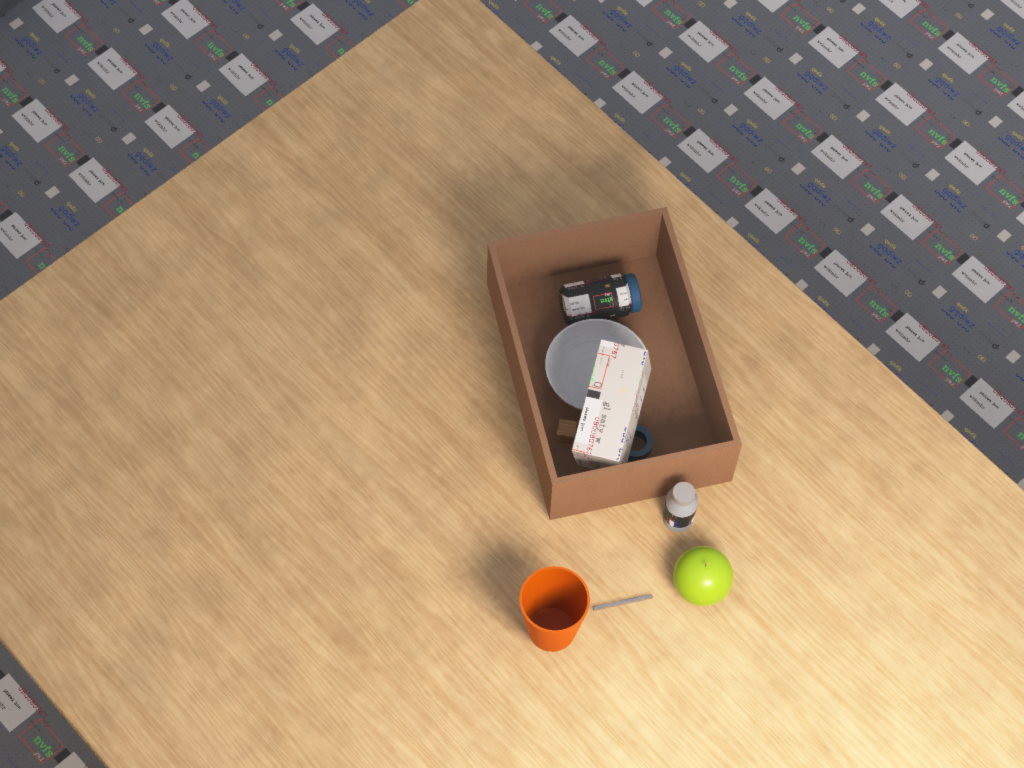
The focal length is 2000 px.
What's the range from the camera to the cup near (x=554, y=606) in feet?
around 8.8 ft
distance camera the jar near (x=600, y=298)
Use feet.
around 9.3 ft
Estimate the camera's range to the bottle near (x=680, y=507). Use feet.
around 8.8 ft
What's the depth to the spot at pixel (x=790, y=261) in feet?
around 12.4 ft
